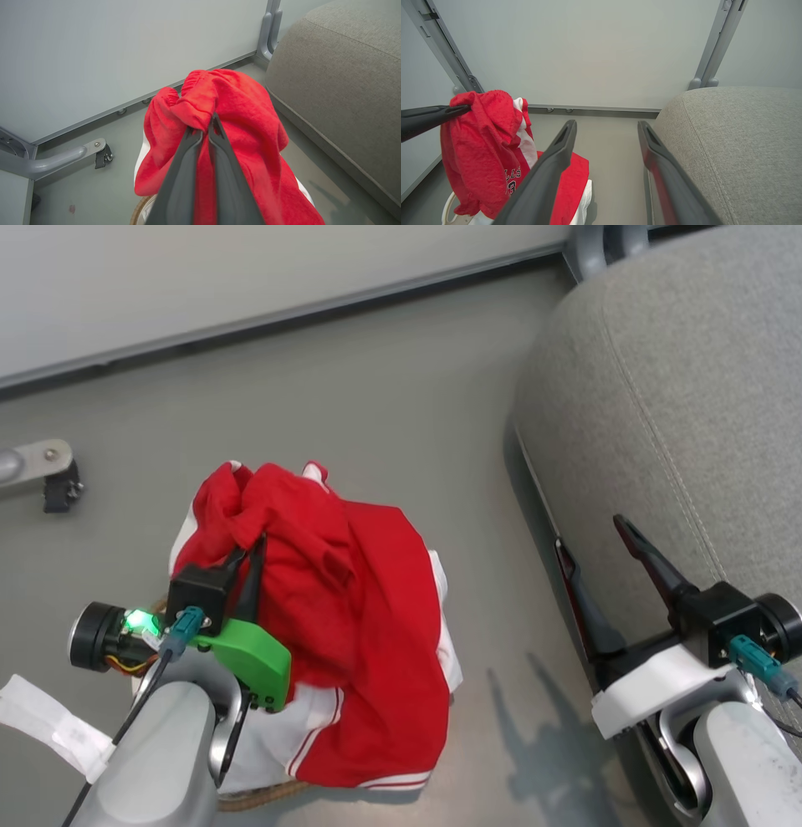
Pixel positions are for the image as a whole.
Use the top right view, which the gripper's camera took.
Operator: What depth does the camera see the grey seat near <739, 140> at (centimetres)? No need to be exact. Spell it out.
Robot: twenty-two centimetres
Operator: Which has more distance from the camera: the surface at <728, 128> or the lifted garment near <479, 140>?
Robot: the surface at <728, 128>
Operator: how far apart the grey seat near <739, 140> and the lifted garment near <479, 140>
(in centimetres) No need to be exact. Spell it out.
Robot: thirty-five centimetres
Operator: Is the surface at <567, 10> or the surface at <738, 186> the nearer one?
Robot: the surface at <738, 186>
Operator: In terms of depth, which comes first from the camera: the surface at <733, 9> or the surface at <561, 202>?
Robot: the surface at <561, 202>
